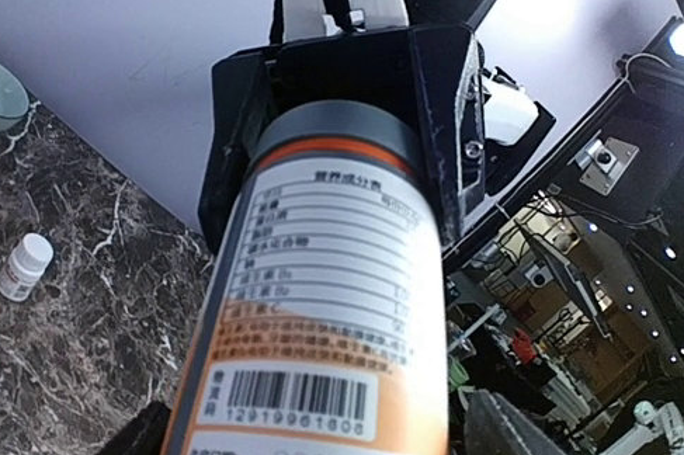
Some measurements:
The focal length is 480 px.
1. I want a half-size crop that includes the small white cap at (33, 254). Which half do I discard, left or right?
right
2. With respect to the small white cap at (33, 254), does a rightward slide of the gripper in the camera image move it toward it or away from it?
away from it
